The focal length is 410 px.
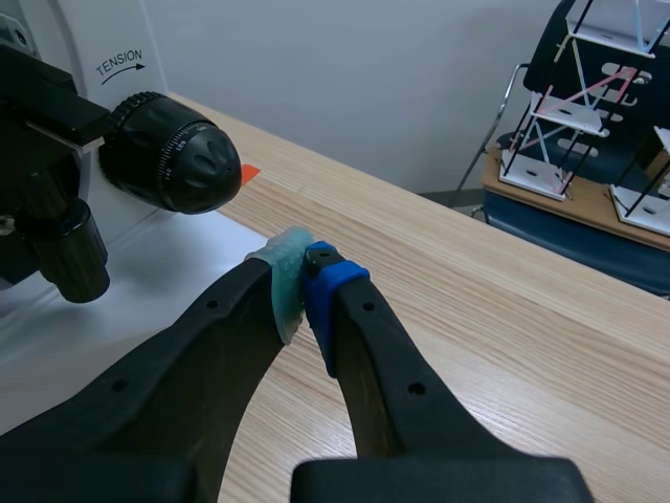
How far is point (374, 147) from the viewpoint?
1298 millimetres

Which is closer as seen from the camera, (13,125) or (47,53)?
(13,125)

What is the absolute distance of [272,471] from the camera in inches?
9.15

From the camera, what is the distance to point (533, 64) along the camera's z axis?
3.256 feet

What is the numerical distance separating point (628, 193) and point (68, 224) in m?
1.213

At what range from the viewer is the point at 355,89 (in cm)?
112.8

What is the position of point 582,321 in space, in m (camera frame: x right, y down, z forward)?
(0.205, 0.061, 0.345)

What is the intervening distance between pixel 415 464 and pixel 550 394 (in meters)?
0.297

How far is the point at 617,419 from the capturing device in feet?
0.938

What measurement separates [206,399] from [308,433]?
0.188 m

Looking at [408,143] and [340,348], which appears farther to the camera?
[408,143]

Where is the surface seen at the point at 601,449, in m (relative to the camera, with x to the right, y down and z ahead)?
(0.173, 0.133, 0.270)

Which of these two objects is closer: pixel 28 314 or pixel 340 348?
pixel 340 348

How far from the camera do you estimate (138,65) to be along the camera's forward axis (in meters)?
0.211

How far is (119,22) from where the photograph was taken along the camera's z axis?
0.643 ft

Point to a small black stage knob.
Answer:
(68,246)

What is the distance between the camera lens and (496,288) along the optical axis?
1.176 ft

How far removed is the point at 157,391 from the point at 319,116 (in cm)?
116.5
